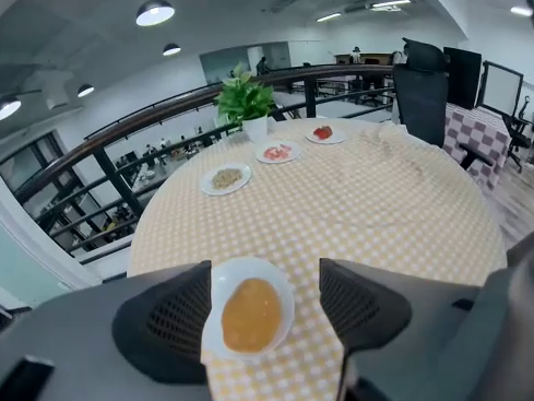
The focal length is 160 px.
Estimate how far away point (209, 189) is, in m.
0.46
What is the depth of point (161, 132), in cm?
580.1
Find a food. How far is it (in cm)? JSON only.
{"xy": [252, 310], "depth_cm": 16.4}
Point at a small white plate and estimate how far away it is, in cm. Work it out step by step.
Pixel: (264, 146)
Opposite edges: (256, 151), (300, 151)
Apparent size = 300 − 256 = 44 px
True size ≈ 15.8 cm
Depth = focal length × true size ÷ apparent size = 160 × 15.8 ÷ 44 = 57.5 cm
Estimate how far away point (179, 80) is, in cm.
508.3
